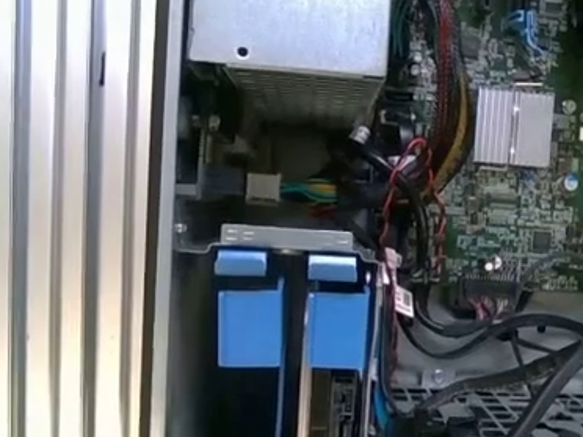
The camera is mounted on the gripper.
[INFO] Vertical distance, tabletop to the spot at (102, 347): 0.0 centimetres
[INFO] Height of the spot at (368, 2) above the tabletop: 17.6 centimetres
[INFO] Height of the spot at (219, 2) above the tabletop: 17.4 centimetres
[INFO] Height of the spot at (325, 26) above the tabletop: 17.5 centimetres
